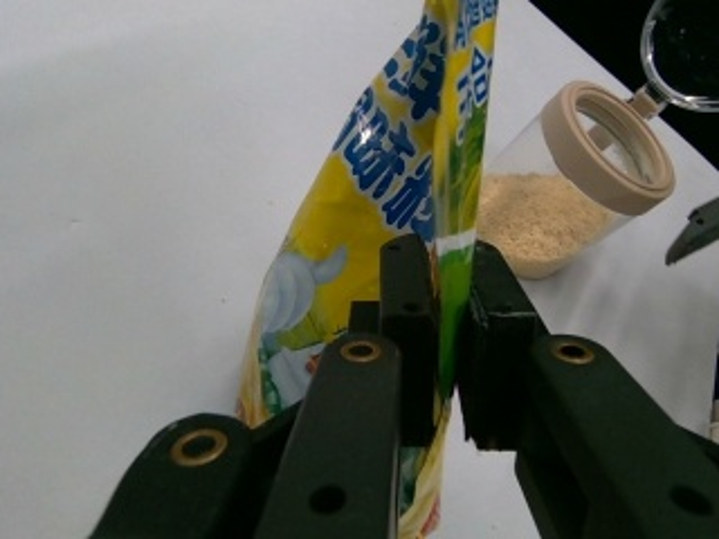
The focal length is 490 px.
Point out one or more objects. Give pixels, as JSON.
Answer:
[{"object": "yellow pouch", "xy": [383, 183]}]

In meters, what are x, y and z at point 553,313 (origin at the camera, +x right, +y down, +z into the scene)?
(0.122, 0.028, 0.300)

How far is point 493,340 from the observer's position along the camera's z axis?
3.00 inches

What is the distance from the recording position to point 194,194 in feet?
0.774

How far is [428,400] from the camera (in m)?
0.081

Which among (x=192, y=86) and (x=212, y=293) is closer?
(x=212, y=293)

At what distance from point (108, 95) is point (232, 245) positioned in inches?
3.84

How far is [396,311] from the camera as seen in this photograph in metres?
0.080

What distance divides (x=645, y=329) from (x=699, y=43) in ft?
0.601

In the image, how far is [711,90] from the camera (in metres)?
0.258

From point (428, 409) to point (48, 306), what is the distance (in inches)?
6.52

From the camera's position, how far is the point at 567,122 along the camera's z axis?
0.769ft

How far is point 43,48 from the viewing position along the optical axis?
0.241m

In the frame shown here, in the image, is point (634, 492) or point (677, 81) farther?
point (677, 81)

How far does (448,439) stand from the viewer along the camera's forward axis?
0.749 feet

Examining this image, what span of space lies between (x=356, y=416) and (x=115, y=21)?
287mm

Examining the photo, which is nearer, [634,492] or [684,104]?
[634,492]

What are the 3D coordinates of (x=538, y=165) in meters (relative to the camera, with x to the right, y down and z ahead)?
(0.095, -0.055, 0.254)
